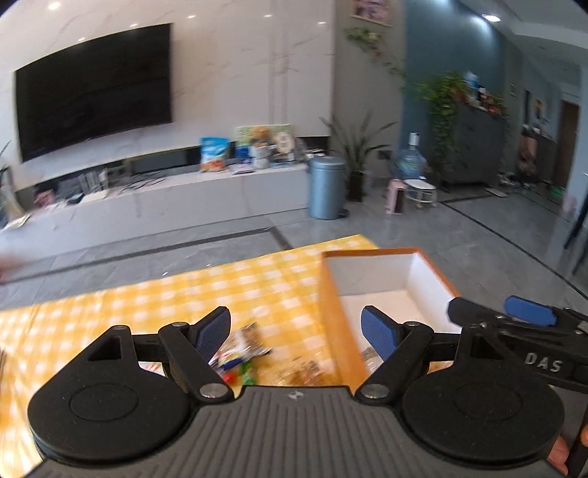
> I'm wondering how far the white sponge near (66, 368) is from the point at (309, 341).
I can't see the white sponge here.
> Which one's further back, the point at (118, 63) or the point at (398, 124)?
The point at (398, 124) is farther.
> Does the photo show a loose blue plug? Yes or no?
No
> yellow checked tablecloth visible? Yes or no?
Yes
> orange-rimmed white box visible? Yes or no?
Yes
